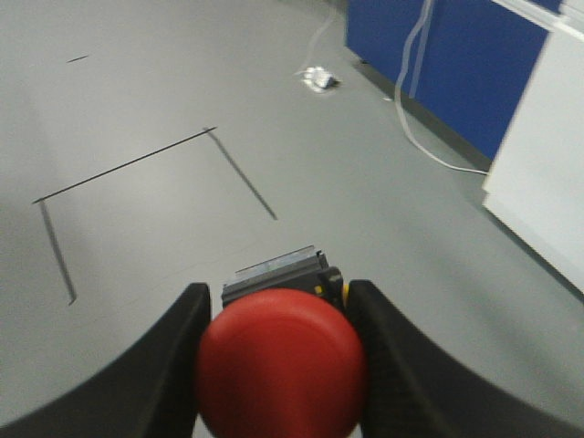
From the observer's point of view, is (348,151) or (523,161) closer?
(523,161)

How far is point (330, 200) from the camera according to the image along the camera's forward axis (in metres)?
1.445

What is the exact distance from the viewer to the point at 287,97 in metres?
1.776

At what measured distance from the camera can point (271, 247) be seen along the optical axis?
1.343 m

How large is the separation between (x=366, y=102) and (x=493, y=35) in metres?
0.604

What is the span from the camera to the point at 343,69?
73.47 inches

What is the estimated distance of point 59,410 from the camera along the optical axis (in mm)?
66

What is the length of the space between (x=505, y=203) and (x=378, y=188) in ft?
1.223

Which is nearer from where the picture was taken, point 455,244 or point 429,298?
point 429,298

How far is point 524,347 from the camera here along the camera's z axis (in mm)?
1123

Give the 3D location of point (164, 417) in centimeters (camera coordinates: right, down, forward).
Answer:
(-1.8, 3.4, 7.0)

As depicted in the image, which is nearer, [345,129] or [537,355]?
[537,355]

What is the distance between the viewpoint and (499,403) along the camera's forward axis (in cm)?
6.8

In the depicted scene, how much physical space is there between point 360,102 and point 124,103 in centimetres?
92.9

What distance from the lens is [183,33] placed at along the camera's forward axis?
2.096 m

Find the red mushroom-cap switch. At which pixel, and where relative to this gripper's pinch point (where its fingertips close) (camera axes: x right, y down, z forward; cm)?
(281,366), offset (0.0, 0.8, -1.7)

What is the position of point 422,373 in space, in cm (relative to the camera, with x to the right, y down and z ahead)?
(2.4, 2.9, 7.6)

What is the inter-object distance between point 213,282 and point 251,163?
46.5 cm
